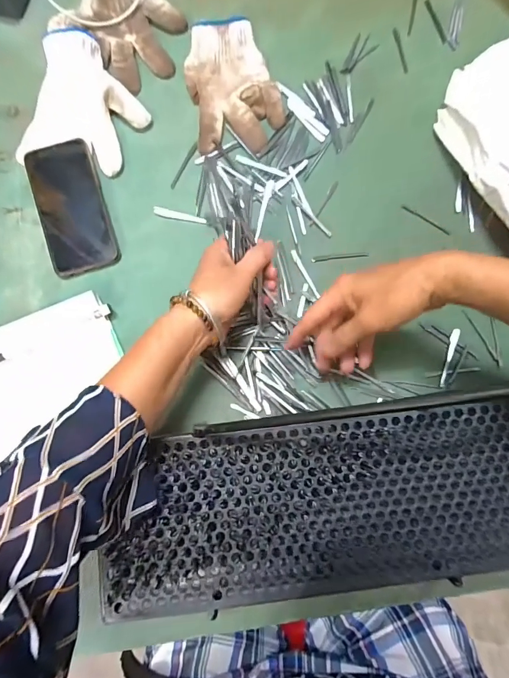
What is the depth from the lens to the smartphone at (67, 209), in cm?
43.8
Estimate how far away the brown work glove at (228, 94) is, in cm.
46.0
